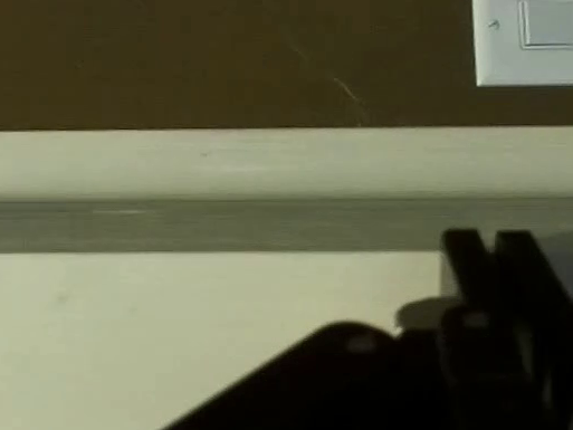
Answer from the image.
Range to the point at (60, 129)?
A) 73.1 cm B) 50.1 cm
B
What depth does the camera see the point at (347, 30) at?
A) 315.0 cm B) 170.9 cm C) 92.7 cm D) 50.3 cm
D
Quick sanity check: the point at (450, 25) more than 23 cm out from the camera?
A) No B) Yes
B
